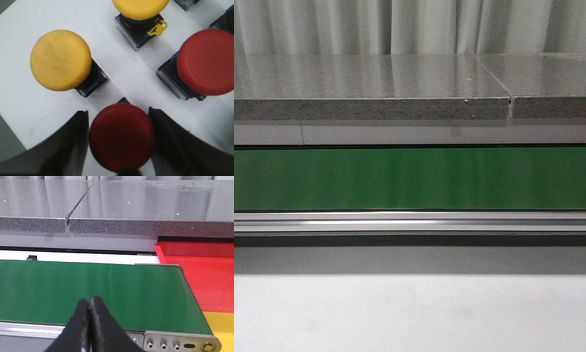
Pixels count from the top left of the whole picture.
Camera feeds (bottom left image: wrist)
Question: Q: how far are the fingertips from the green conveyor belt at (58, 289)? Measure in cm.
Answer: 20.9 centimeters.

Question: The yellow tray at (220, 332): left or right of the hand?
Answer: Pretty sure it's right.

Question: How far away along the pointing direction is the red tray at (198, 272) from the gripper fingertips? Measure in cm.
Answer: It's 34.2 centimeters.

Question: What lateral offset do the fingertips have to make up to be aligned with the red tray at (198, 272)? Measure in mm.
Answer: About 232 millimeters right.

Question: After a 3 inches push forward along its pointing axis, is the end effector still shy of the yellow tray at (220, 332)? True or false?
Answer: True.

